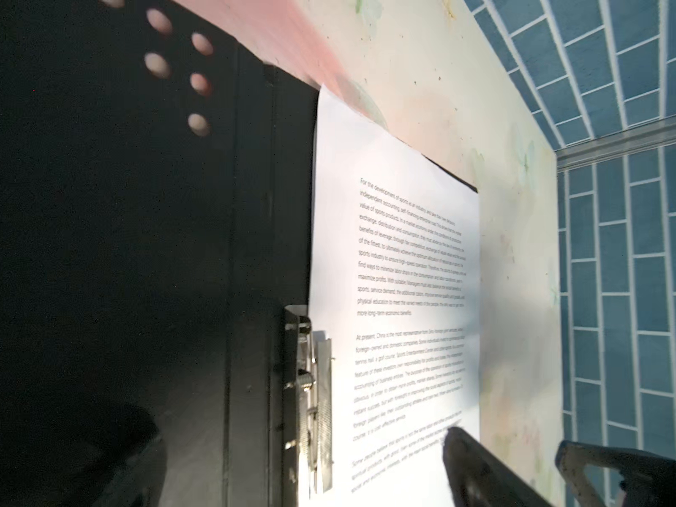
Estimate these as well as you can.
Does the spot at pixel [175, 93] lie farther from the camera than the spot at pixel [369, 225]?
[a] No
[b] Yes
a
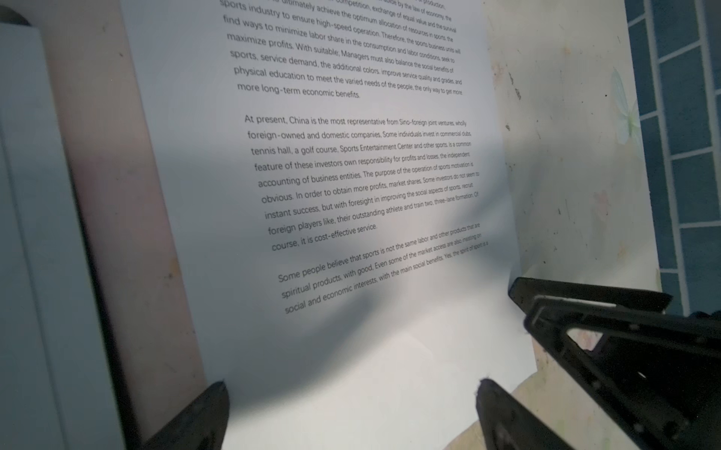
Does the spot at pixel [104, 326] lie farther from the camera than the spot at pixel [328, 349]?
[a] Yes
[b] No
b
